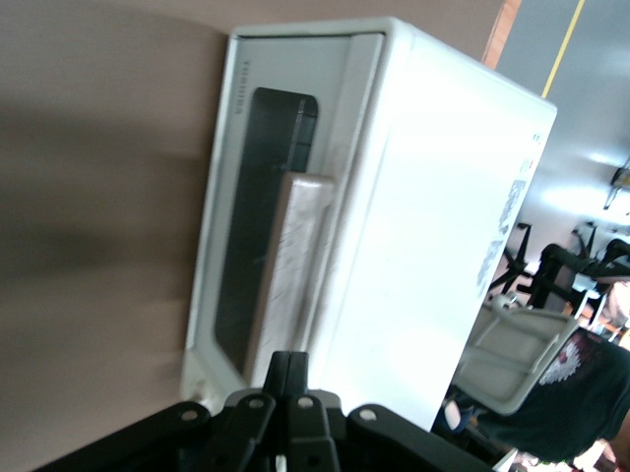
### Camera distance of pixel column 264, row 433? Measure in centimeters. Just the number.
9.8

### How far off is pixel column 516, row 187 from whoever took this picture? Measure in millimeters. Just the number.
302

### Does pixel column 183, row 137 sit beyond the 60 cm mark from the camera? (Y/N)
N

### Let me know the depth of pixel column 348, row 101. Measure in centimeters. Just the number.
19.5

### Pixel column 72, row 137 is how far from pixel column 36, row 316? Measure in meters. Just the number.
0.151

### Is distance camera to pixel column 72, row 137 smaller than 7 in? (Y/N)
N

